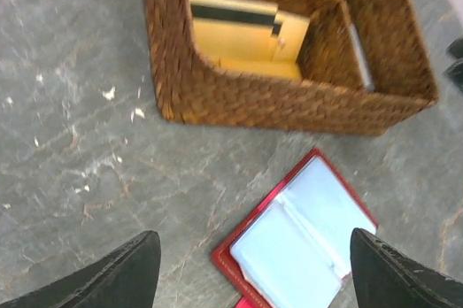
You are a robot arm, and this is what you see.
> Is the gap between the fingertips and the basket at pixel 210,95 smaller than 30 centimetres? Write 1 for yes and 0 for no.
1
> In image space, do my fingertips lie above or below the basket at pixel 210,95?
below
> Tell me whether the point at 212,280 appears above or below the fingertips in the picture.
below
